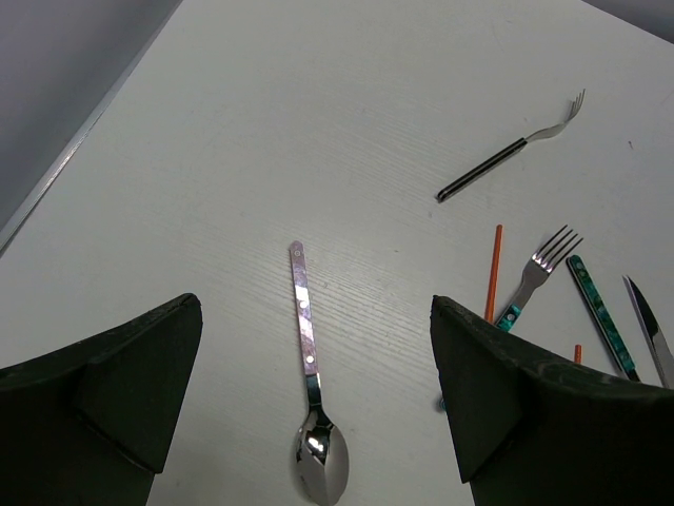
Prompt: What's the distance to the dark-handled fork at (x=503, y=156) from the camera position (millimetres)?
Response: 419 mm.

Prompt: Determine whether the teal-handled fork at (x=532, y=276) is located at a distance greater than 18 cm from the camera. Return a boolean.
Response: True

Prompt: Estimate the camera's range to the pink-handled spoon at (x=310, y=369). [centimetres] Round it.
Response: 34 cm.

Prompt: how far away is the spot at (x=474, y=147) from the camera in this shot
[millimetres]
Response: 425 mm.

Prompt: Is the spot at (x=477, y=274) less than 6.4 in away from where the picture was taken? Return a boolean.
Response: False

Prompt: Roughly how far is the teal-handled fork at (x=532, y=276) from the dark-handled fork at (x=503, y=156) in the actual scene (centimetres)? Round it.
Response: 12 cm.

